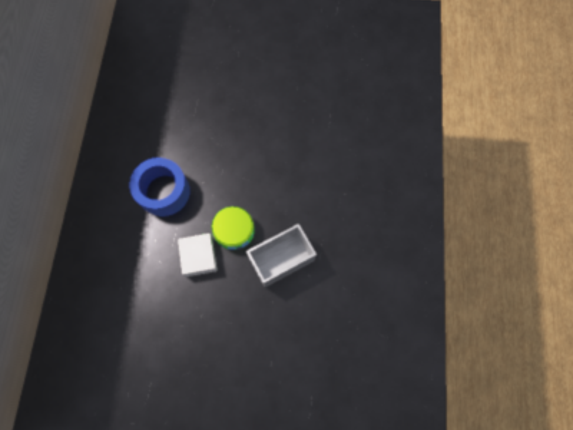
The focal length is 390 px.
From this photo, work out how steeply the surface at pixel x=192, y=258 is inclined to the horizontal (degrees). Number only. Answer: 0
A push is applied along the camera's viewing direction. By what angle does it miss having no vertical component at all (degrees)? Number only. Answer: 70
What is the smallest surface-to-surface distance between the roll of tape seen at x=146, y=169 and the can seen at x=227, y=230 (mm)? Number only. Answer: 79
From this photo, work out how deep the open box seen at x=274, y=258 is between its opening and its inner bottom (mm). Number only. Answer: 54
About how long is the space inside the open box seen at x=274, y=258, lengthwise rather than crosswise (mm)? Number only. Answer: 107
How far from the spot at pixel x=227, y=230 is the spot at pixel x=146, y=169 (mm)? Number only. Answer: 210
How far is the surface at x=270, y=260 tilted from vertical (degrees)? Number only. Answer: 89
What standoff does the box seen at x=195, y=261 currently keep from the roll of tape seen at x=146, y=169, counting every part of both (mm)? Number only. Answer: 67
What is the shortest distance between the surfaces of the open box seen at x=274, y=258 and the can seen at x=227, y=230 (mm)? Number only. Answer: 25
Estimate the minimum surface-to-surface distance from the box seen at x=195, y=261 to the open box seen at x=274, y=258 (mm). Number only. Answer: 68
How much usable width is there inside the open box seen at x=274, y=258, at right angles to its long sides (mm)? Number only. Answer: 62
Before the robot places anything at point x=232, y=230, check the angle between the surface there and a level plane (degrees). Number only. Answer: 0
